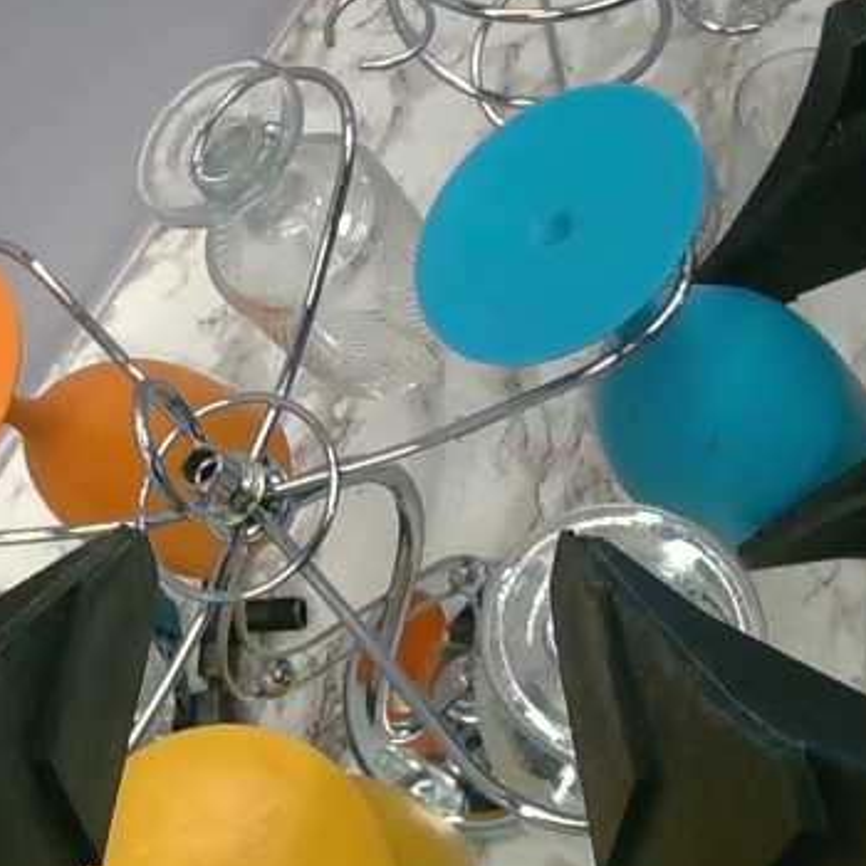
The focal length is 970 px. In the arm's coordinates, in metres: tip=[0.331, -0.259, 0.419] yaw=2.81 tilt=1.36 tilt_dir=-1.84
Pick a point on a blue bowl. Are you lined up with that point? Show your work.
Blue bowl: at (741, 411)
Going straight down, the gripper lands at: (587, 817)
Error right in the image ≈ 0.075 m
Error up in the image ≈ 0.083 m
Image right, in the arm's axes = (cos(yaw), sin(yaw)) = (cos(2.81), sin(2.81)) = (-0.946, 0.326)
Image up, in the arm's axes = (-sin(yaw), cos(yaw)) = (-0.326, -0.946)
Move = error right · image right + error up · image up = 0.075 · (-0.946, 0.326) + 0.083 · (-0.326, -0.946) = (-0.098, -0.054) m
Goal = tip + move = (0.331, -0.259) + (-0.098, -0.054) = (0.233, -0.313) m
Length of the move = √((-0.098)² + (-0.054)²) = 0.112 m
Lined up (within 0.02 m)? 0.112 ≥ 0.02, so no
